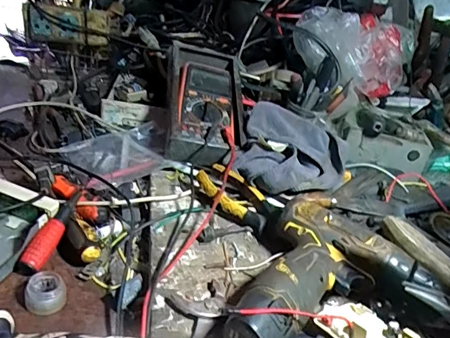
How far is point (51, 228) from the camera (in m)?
0.441
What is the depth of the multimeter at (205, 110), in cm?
62.6
